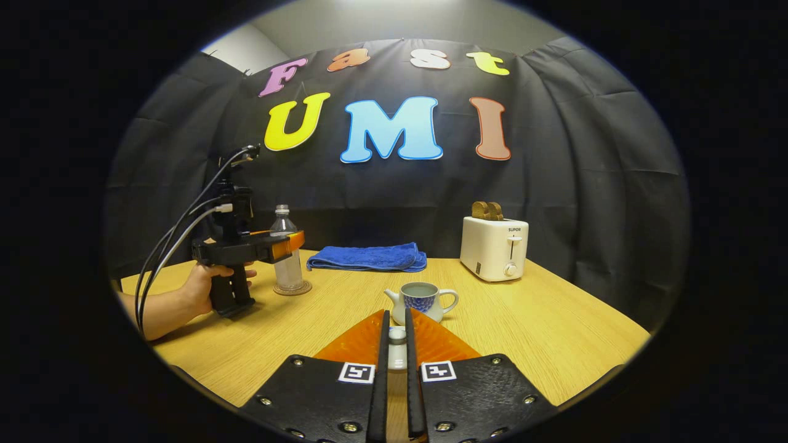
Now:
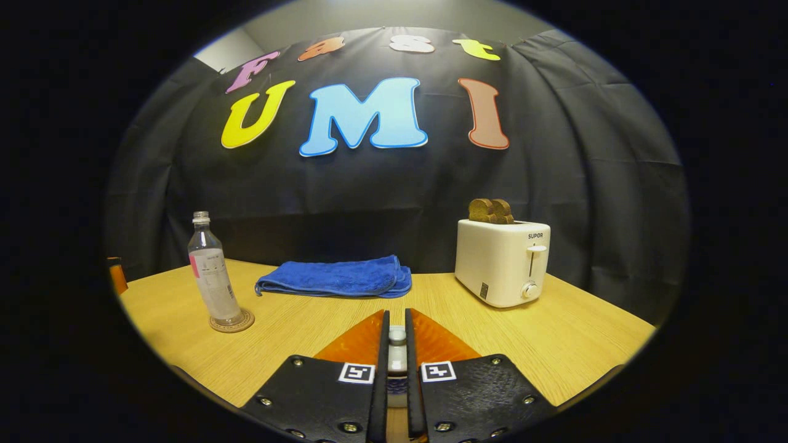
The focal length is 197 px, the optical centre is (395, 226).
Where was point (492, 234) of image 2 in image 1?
[485, 227]
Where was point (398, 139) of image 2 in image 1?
[420, 152]
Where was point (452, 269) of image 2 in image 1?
[458, 255]
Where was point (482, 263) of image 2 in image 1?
[477, 249]
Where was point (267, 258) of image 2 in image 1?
[310, 244]
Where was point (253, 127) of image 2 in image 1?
[297, 133]
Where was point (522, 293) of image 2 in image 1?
[505, 271]
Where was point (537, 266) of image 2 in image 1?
[517, 251]
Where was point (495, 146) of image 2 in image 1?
[498, 158]
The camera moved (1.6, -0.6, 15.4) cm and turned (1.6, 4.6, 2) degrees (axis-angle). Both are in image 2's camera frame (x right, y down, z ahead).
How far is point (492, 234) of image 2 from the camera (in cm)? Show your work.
Same point in image 1: (485, 227)
Lens distortion: too large to triangulate
Depth by eye ~ 30.0 cm
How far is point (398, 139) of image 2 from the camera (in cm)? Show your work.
Same point in image 1: (420, 152)
Lens distortion: too large to triangulate
Depth by eye ~ 47.6 cm
